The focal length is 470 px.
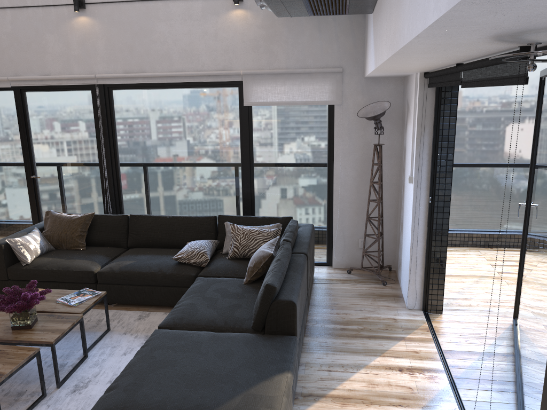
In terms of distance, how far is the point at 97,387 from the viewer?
125 inches

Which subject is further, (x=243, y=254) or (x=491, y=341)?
(x=243, y=254)

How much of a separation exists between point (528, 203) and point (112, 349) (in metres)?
3.45

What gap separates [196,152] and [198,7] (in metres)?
1.51

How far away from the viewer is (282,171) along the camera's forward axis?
5.23 m

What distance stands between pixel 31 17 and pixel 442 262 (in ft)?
16.1

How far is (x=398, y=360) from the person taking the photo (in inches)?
136

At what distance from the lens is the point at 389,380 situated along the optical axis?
321 cm

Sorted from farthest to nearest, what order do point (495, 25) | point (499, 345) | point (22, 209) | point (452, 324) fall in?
point (22, 209) → point (452, 324) → point (499, 345) → point (495, 25)

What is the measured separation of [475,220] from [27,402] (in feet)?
17.3

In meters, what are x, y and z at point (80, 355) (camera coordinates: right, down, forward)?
(-1.46, 1.09, 3.58)

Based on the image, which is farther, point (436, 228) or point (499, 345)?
point (436, 228)

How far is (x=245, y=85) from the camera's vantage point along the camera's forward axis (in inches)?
195

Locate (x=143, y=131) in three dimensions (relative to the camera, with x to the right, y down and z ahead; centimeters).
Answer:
(-147, -92, 534)

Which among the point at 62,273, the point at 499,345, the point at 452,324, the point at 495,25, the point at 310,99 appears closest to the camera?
the point at 495,25

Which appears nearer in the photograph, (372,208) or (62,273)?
(62,273)

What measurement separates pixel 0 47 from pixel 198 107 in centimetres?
231

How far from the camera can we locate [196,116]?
522 cm

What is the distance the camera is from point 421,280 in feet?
13.8

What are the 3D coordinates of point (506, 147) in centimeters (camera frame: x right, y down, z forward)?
(1869, -519, 3796)

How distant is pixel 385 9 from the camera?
238 cm

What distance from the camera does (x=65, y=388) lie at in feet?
10.4

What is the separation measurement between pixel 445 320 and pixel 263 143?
256 centimetres
